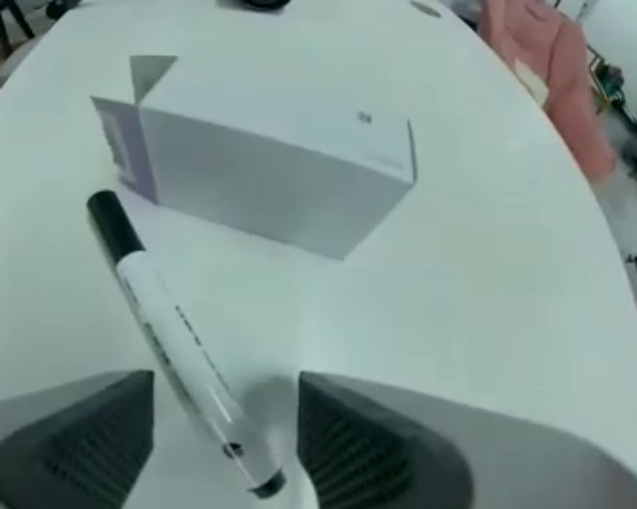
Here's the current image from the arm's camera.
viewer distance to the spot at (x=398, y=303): 152 millimetres
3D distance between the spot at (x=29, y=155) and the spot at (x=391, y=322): 229 millimetres
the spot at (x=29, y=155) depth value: 110 millimetres
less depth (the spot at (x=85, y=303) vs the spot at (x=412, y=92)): The spot at (x=85, y=303)
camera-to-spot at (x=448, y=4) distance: 1055 millimetres
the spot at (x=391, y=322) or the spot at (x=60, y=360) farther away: The spot at (x=391, y=322)
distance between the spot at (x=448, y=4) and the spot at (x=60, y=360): 1662 millimetres
